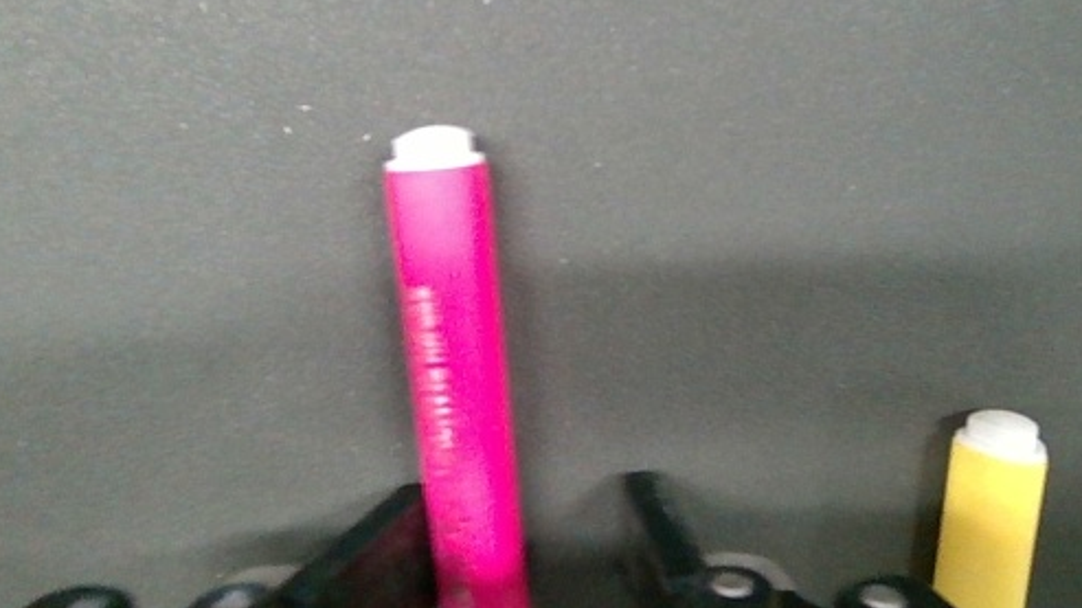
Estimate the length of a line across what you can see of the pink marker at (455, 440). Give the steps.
Physical size ≈ 1.5 cm
Edge pixels: (419, 444), (515, 435)
Size in the image = sqrt((515 - 419)^2 + (444 - 435)^2) = 96 px
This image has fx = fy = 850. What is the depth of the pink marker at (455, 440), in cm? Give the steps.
Depth = focal length * physical size / size in the image = 850 * 1.5 / 96 = 13.3 cm
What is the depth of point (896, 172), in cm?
15.4
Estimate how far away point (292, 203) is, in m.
0.146
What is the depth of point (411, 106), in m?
0.145
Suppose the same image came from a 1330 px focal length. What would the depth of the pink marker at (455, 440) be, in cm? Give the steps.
Depth = focal length * physical size / size in the image = 1330 * 1.5 / 96 = 20.8 cm
